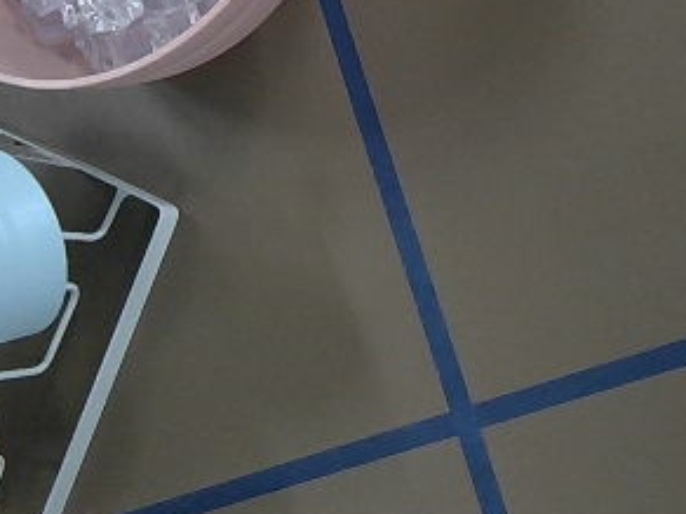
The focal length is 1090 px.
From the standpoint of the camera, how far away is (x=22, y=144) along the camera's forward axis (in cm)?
52.7

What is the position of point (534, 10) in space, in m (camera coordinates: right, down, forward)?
(0.079, -0.102, 0.442)

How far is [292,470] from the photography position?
0.476m

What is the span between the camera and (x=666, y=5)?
1.385 feet

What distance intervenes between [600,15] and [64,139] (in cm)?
25.6

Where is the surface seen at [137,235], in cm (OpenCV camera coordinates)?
(-9.2, -1.0, 50.1)

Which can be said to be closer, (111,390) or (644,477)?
(644,477)

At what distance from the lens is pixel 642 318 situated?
42.4 cm

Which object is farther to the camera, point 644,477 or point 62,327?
point 62,327

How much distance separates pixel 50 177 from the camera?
516 millimetres

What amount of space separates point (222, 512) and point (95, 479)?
0.211 ft

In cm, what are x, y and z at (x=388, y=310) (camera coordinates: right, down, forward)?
(1.9, 2.2, 46.2)

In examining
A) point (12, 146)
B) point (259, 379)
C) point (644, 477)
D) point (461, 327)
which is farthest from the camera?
point (12, 146)

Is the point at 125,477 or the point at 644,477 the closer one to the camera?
the point at 644,477

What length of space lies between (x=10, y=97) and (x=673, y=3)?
31.4 centimetres

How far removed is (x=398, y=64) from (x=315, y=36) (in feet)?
0.135

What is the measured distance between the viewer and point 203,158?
495 mm

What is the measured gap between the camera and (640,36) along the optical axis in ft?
1.396

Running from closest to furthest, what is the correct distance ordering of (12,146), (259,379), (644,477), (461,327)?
(644,477) < (461,327) < (259,379) < (12,146)

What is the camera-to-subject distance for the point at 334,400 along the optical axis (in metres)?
0.470

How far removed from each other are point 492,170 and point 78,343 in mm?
207

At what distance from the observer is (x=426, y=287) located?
1.497 ft

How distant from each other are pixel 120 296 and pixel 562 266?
0.201 m
